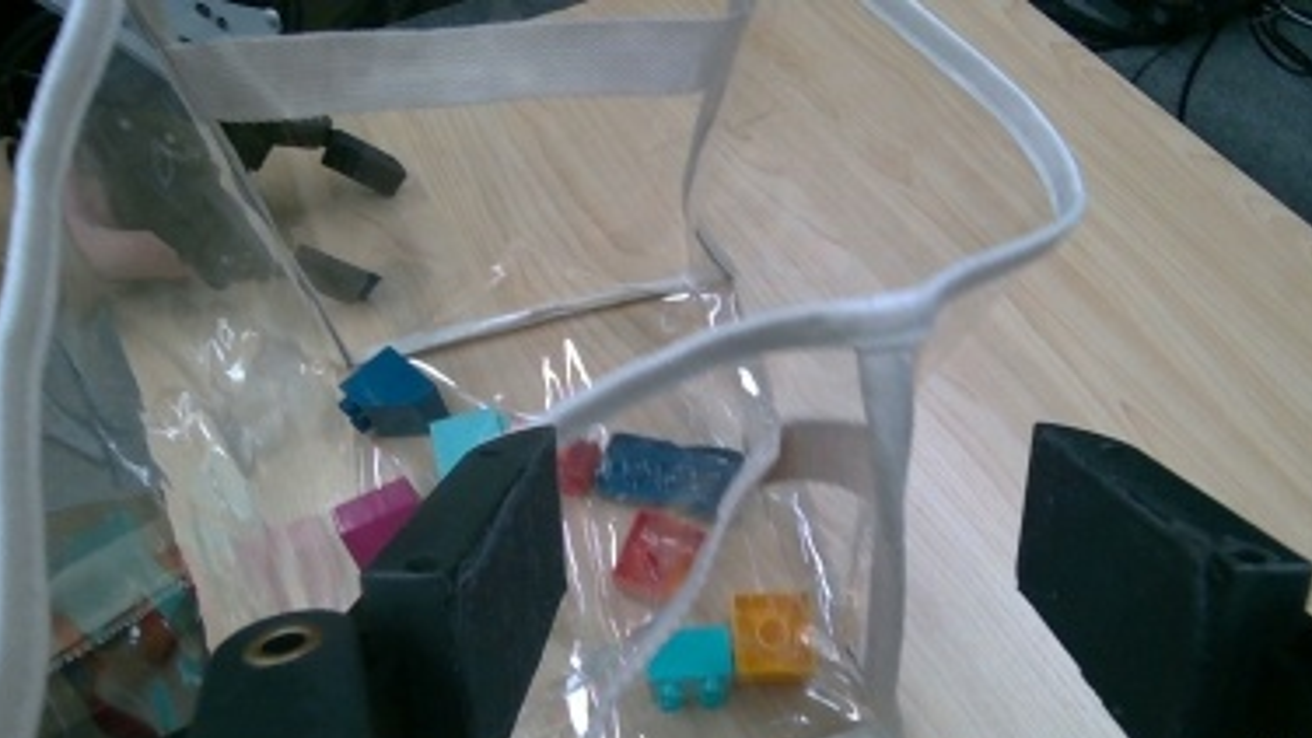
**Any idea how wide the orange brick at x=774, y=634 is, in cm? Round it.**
3 centimeters

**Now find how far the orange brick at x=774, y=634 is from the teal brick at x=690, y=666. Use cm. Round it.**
4 centimeters

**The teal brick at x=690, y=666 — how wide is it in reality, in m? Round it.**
0.03 meters

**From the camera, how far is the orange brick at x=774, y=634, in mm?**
295 millimeters

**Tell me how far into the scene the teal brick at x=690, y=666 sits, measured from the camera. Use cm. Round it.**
28 centimeters

